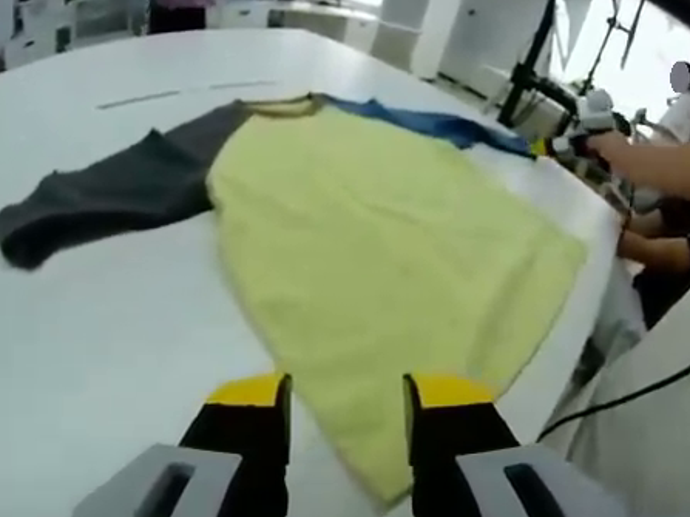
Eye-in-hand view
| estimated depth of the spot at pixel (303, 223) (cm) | 25.5 |
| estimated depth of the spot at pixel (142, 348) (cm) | 15.7 |
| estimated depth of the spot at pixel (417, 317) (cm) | 21.8 |
